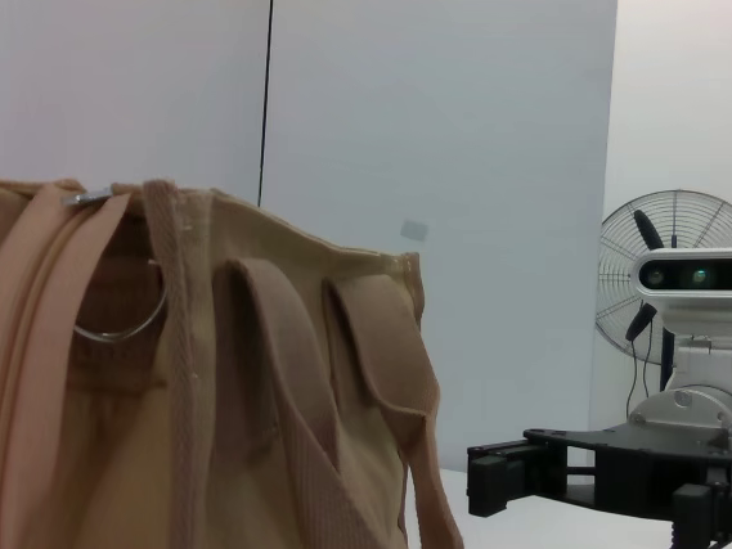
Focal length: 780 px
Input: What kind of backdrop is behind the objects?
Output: Plain pale panels and a white wall
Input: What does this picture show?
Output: A tan fabric bag with straps fills the left side, with a black robot gripper, a white camera and a fan on the right, in front of pale panels.
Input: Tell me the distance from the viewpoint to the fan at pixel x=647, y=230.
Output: The depth of the fan at pixel x=647, y=230 is 234.0 cm.
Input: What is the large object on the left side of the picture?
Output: It is a tan fabric bag with straps.
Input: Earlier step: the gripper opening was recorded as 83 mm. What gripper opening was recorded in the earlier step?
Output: The gripper opening was recorded as 83 mm.
